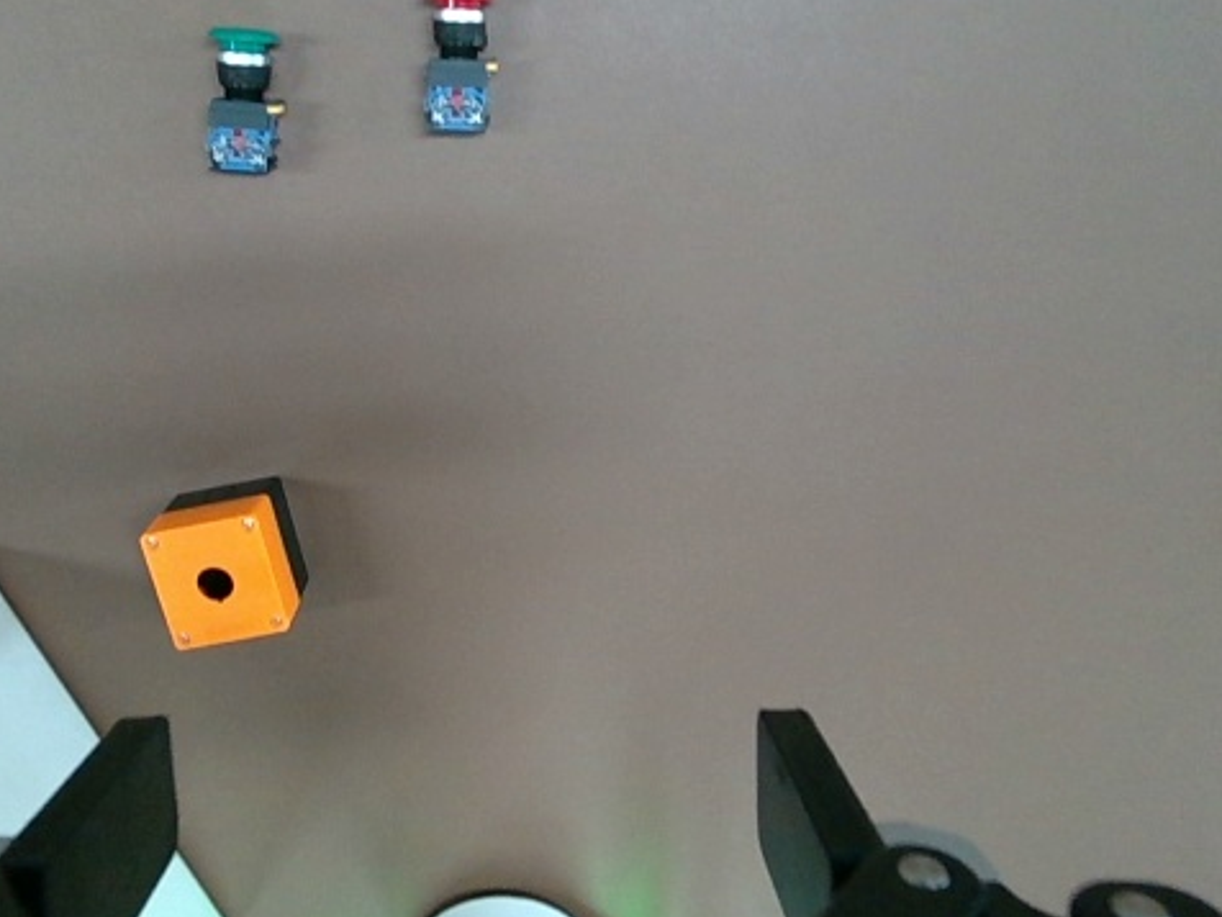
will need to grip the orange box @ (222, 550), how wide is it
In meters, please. 0.090 meters
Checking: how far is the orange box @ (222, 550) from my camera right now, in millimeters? 589 millimeters
